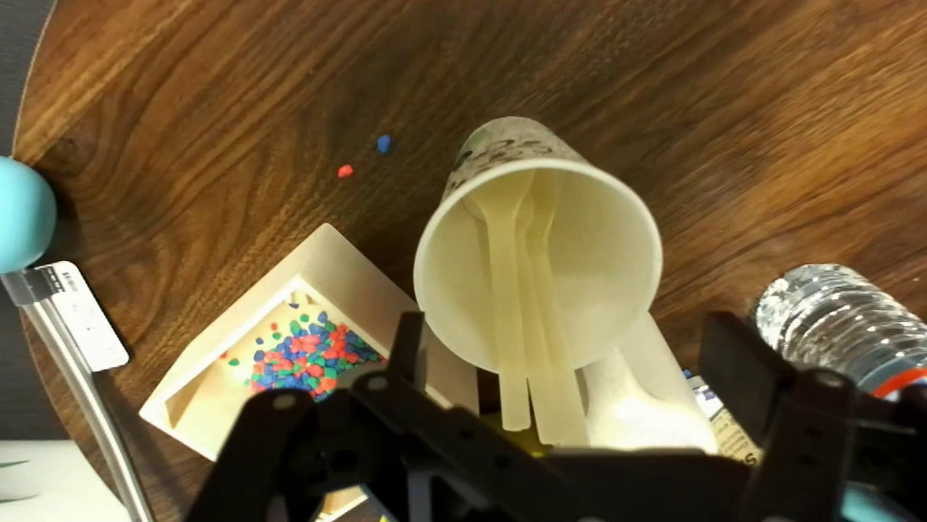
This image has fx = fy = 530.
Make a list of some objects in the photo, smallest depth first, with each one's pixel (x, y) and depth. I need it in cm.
white plastic spoon: [563, 391]; 19.6 cm
white plastic spoon: [543, 385]; 19.8 cm
white paper cup: [605, 249]; 21.5 cm
white plastic spoon: [497, 202]; 24.2 cm
turquoise ball: [28, 210]; 26.4 cm
clear plastic bottle: [830, 316]; 28.3 cm
wooden tray: [198, 400]; 31.7 cm
metal rod: [59, 341]; 31.9 cm
white tag: [82, 315]; 31.9 cm

